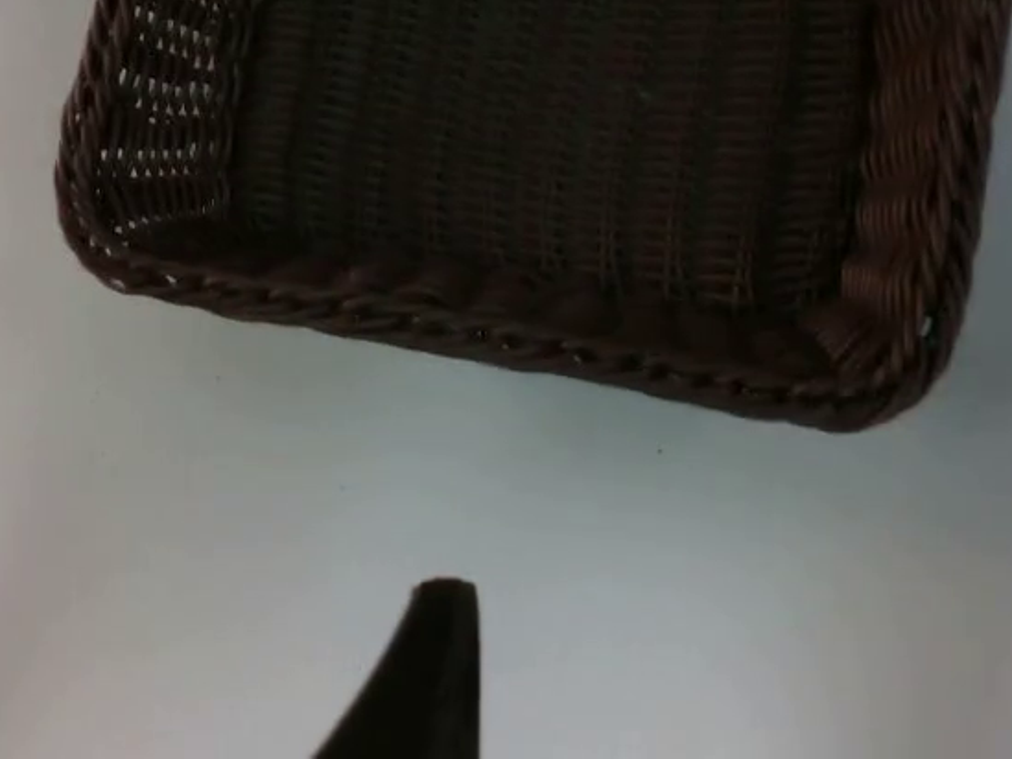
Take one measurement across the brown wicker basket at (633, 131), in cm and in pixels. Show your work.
Real size ≈ 29.4 cm
Opposite edges: (90, 33), (984, 161)
Size in pixels = √((984 - 90)² + (161 - 33)²) = 903 px
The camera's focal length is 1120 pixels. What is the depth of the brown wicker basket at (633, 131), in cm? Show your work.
Depth = focal length × real size / size in pixels = 1120 × 29.4 / 903 = 36.5 cm
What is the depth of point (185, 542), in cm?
42.6
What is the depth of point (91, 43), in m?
0.392
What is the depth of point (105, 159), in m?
0.393
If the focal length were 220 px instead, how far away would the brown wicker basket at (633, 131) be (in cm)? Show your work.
Depth = focal length × real size / size in pixels = 220 × 29.4 / 903 = 7.2 cm
